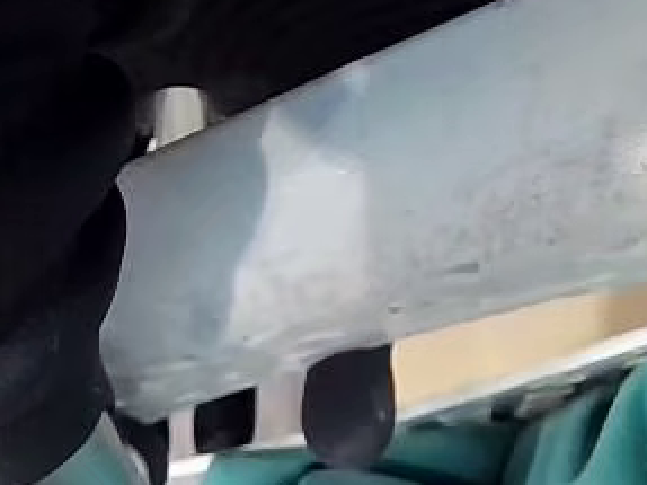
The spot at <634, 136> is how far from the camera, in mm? around 78 millimetres
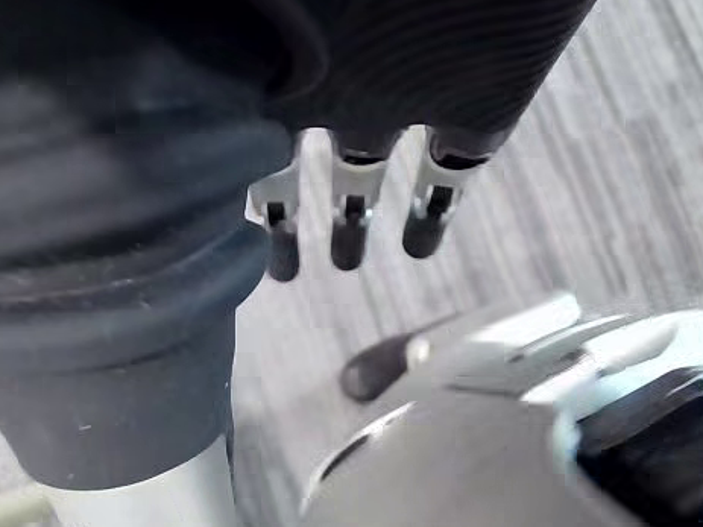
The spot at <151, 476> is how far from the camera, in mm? around 59 millimetres
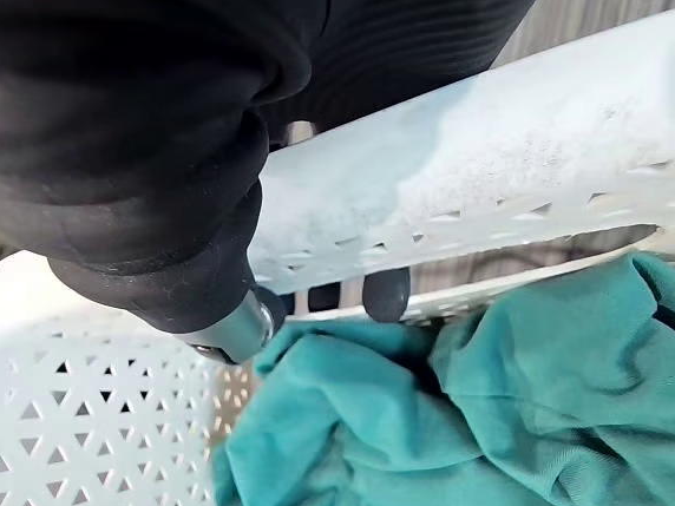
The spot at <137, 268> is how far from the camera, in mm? around 57 millimetres
